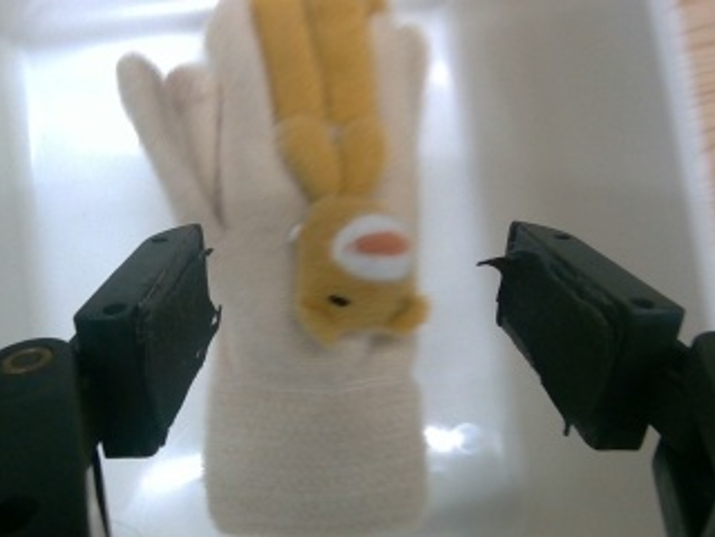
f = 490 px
Operator: Camera-to-spot at pixel (260, 359) range? (Unit: cm)
Robot: Approximately 18 centimeters.
Operator: Camera-to-spot at pixel (606, 435) range? (Unit: cm)
Robot: Approximately 8 centimeters.
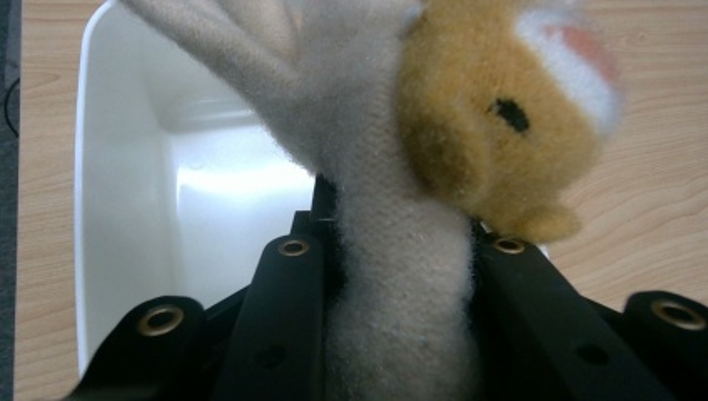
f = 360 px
Operator: Camera-to-white bin at (132, 192) range? (Unit: cm)
Robot: Approximately 23 centimeters.
Operator: Camera-to-spot at pixel (476, 340) range? (Unit: cm)
Robot: Approximately 7 centimeters.
